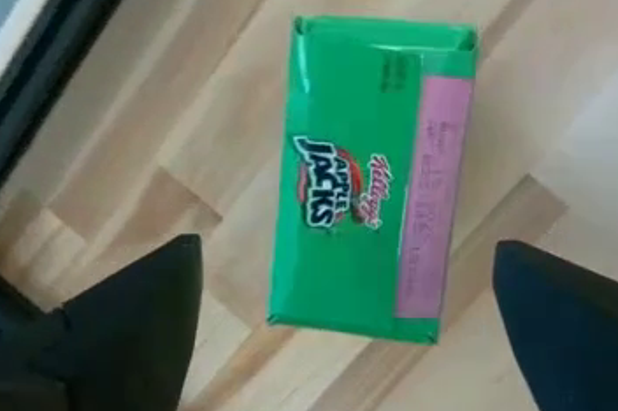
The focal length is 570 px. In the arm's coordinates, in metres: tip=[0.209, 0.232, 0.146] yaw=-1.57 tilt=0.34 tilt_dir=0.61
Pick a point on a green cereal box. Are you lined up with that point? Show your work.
Green cereal box: at (369, 176)
Where the gripper would land: (358, 244)
Gap right in the image ≈ 0.002 m
Gap up in the image ≈ 0.015 m
Image right, in the arm's axes = (cos(yaw), sin(yaw)) = (cos(-1.57), sin(-1.57)) = (0.001, -1.000)
Image up, in the arm's axes = (-sin(yaw), cos(yaw)) = (1.000, 0.001)
Move = gap right × image right + gap up × image up = 0.002 × (0.001, -1.000) + 0.015 × (1.000, 0.001) = (0.015, -0.002) m
Goal = tip + move = (0.209, 0.232) + (0.015, -0.002) = (0.224, 0.230) m
Length of the move = √(0.015² + (-0.002)²) = 0.015 m
Lined up (within 0.02 m)? 0.015 < 0.02, so yes
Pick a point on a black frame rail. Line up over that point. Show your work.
Black frame rail: at (65, 71)
Where the gripper would land: (358, 244)
Gap right in the image ≈ -0.145 m
Gap up in the image ≈ 0.050 m
Image right, in the arm's axes = (cos(yaw), sin(yaw)) = (cos(-1.57), sin(-1.57)) = (0.001, -1.000)
Image up, in the arm's axes = (-sin(yaw), cos(yaw)) = (1.000, 0.001)
Move = gap right × image right + gap up × image up = -0.145 × (0.001, -1.000) + 0.050 × (1.000, 0.001) = (0.050, 0.145) m
Goal = tip + move = (0.209, 0.232) + (0.050, 0.145) = (0.259, 0.377) m
Length of the move = √(0.050² + 0.145²) = 0.153 m
Lined up already (within 0.02 m)? 0.153 ≥ 0.02, so no
